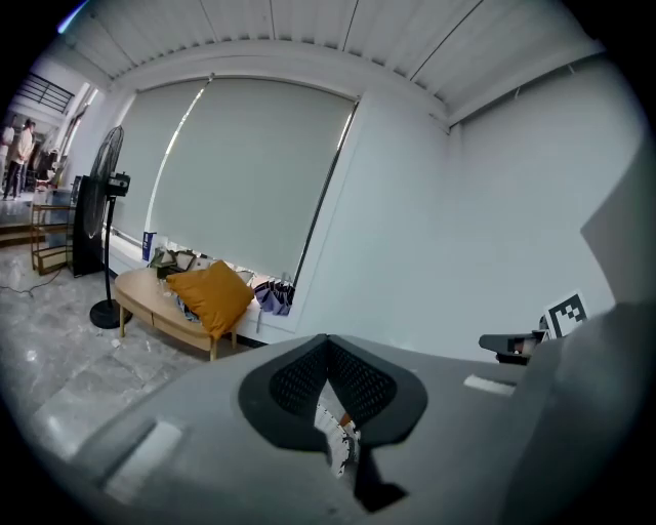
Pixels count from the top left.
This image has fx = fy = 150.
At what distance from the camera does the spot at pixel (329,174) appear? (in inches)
47
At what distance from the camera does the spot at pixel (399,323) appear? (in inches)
51
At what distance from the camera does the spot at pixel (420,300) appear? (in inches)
50
